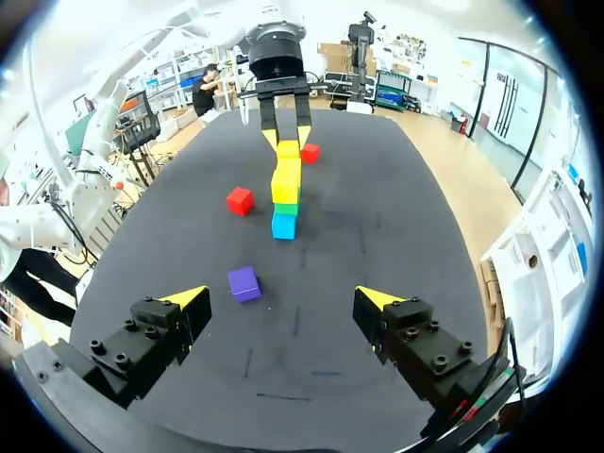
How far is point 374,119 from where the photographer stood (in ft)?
1.977

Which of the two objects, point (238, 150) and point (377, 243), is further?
point (238, 150)

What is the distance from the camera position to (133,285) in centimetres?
23.3

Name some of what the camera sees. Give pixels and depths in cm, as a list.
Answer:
- purple cube (243, 283): 20.9 cm

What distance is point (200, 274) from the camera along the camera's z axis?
0.250 m

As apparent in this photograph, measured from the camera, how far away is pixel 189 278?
0.801ft

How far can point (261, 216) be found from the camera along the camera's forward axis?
1.029ft

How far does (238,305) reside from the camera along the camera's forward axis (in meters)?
0.220

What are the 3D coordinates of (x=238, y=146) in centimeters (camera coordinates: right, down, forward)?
(-13.3, -19.1, 48.2)

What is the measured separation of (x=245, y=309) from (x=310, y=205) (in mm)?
189

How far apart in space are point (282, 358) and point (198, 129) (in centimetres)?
313.7

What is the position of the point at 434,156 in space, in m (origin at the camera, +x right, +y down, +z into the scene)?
(1.793, -0.795, 1.899)

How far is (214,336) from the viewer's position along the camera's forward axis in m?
0.193

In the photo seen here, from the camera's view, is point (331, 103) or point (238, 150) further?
point (331, 103)

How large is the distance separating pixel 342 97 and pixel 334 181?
3.534 meters

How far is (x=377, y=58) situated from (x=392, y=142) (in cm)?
389.3

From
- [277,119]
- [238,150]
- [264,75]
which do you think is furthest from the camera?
[277,119]

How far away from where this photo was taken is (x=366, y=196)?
0.332 metres
